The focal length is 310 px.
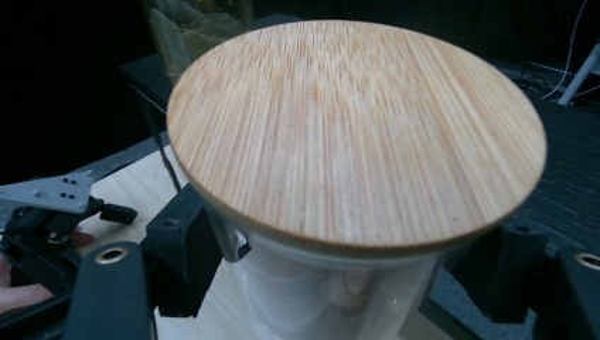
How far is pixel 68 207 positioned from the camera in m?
0.285

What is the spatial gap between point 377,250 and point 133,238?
431mm

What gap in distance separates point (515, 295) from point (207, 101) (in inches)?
3.25

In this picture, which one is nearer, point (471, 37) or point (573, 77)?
point (573, 77)

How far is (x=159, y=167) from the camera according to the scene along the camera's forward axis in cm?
50.0

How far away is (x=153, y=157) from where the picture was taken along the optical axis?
517 mm

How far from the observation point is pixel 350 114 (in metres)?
0.066

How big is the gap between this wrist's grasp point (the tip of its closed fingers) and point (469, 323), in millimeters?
75

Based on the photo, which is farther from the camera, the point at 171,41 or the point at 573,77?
the point at 573,77

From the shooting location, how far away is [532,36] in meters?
1.782

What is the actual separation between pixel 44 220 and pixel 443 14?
6.833 ft

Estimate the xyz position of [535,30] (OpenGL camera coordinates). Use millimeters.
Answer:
(1367, 809, -1758)

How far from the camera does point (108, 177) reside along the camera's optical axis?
484 millimetres

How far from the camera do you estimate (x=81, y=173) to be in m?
0.324

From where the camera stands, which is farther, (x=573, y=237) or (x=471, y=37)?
(x=471, y=37)

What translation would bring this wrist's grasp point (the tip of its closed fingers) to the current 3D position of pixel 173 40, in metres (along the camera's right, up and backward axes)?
(-0.083, 0.085, -0.067)

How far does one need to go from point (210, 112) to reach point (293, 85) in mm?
20

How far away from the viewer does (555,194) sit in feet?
0.531

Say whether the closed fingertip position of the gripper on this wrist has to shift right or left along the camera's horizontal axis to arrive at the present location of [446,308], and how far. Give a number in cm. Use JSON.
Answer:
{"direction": "right", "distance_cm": 4.9}

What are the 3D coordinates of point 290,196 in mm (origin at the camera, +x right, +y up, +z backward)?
(-1, -4, -51)

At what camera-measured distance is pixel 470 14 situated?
1902mm

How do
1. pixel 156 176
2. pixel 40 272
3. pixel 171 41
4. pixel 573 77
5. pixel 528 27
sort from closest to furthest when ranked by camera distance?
pixel 171 41 → pixel 40 272 → pixel 156 176 → pixel 573 77 → pixel 528 27

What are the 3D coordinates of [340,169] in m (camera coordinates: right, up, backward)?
(0.007, 0.000, -0.055)

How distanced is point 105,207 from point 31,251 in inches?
4.23

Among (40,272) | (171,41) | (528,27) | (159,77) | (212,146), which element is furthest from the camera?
(528,27)

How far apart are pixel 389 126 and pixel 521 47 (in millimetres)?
2349

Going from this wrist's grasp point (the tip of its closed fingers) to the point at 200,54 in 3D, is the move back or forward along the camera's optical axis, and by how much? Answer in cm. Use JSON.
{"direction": "forward", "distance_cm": 7.1}
